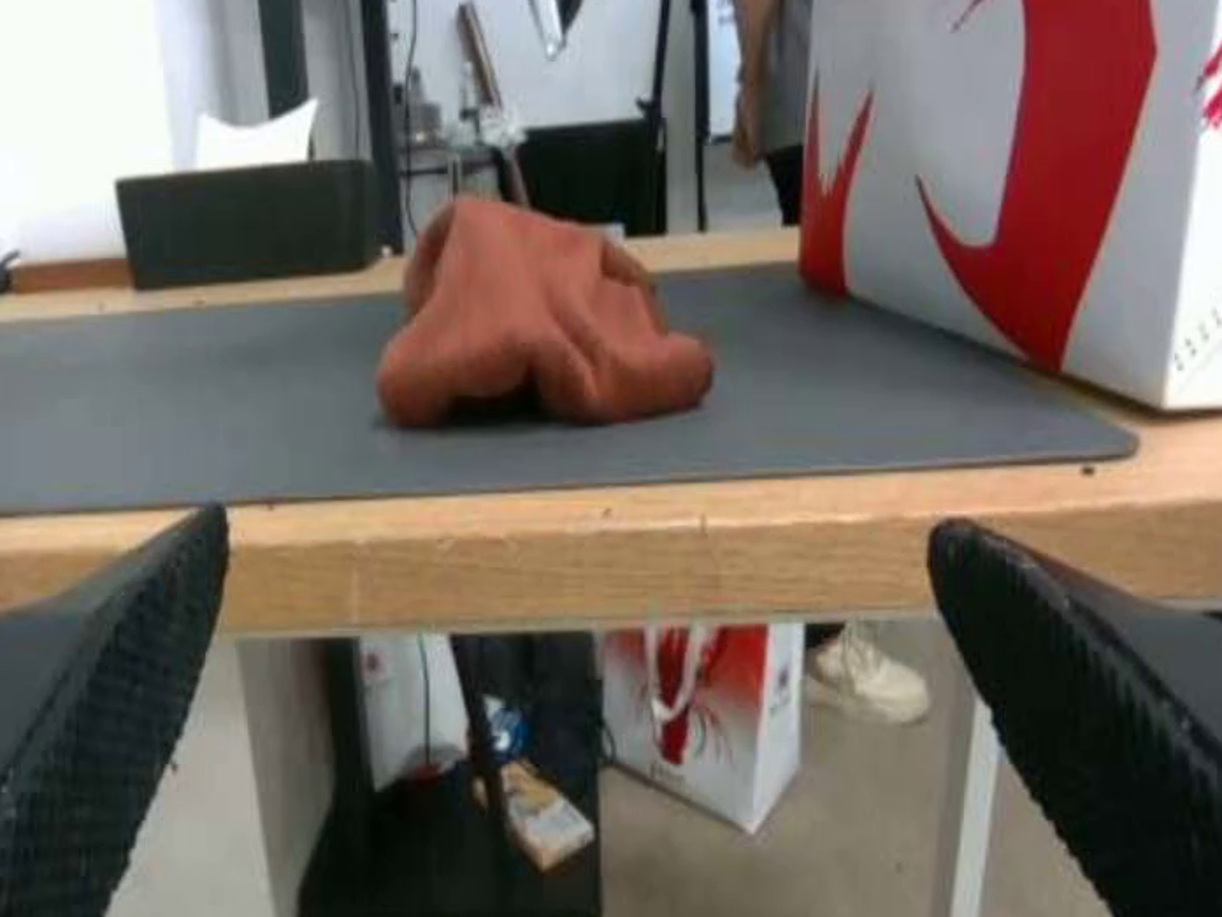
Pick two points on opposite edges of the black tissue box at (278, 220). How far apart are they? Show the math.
Physical size ≈ 24.6 cm
Edges: (125, 234), (377, 212)
Size in pixels = sqrt((377 - 125)^2 + (234 - 212)^2) = 253 px
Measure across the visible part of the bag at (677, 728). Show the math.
Physical size ≈ 32.6 cm
Edges: (608, 728), (799, 728)
Size in pixels = 799 - 608 = 191 px
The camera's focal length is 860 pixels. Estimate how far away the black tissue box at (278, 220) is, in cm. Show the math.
Distance = focal length * physical size / size in pixels = 860 * 24.6 / 253 = 83.6 cm
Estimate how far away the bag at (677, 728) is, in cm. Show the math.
Distance = focal length * physical size / size in pixels = 860 * 32.6 / 191 = 146.8 cm
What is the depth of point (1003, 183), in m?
0.341
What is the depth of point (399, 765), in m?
1.440
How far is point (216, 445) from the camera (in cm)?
34.4
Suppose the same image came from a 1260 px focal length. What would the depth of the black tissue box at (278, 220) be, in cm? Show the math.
Distance = focal length * physical size / size in pixels = 1260 * 24.6 / 253 = 122.5 cm
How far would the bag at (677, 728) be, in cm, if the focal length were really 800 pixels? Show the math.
Distance = focal length * physical size / size in pixels = 800 * 32.6 / 191 = 136.5 cm
